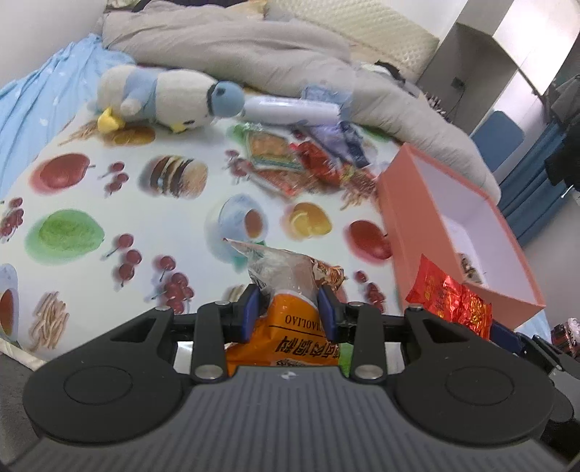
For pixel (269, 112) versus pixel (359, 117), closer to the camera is pixel (269, 112).
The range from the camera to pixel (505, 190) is 193.2 cm.
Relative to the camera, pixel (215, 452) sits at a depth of 3.5 cm.
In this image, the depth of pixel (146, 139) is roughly 40.1 cm.
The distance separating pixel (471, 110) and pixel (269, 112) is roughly 195.4 cm.
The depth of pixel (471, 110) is 163.0 cm.
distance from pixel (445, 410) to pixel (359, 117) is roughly 83.0 cm
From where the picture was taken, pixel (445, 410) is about 4.1 cm away.
